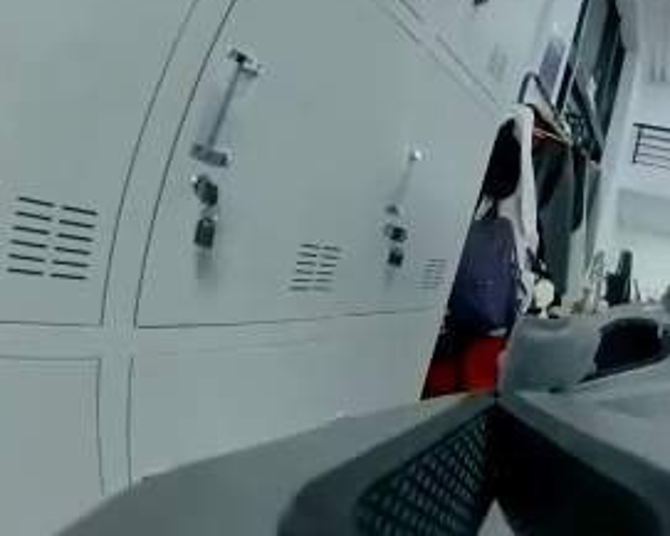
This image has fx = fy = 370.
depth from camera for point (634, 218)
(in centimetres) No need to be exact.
Maybe 376 cm.
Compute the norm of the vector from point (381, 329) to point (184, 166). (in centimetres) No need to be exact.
Just about 41 cm.
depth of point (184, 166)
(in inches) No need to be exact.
Looks like 14 in.
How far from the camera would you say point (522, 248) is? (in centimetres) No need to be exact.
Close to 113 cm.
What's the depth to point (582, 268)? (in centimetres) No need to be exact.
That's 130 cm.
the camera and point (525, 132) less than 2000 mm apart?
Yes.
